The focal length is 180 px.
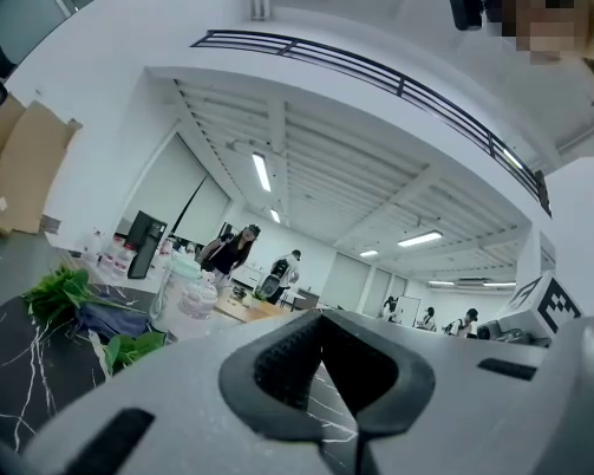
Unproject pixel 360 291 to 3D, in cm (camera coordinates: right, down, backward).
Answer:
(195.2, 170.6, -524.2)

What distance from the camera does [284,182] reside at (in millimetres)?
3708

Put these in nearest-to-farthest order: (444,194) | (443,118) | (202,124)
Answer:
(443,118), (444,194), (202,124)

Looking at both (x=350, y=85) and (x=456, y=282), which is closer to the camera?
(x=350, y=85)

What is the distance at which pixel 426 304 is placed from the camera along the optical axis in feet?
16.040

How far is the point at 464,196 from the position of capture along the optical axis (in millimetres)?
1698

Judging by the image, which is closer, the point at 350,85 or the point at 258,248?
the point at 350,85

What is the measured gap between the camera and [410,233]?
334.3 cm

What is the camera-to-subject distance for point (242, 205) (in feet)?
19.149

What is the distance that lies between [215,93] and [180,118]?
1.088 metres

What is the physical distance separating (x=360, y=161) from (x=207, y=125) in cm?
287.4

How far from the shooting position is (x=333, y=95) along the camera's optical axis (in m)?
1.242

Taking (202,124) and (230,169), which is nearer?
(202,124)

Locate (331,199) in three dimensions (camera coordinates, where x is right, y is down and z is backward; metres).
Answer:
(0.695, -0.788, -3.539)

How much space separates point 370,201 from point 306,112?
1.884 metres

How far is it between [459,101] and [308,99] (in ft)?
8.931

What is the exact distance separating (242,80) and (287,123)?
821mm

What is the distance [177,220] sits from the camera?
4.114 meters

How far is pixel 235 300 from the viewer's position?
1.821 m

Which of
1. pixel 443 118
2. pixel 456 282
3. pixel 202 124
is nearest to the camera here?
pixel 443 118

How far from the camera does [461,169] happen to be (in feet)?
3.938

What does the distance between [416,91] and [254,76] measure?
6.406 ft

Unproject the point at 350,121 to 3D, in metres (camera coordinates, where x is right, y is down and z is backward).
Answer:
(0.467, -1.066, -1.384)
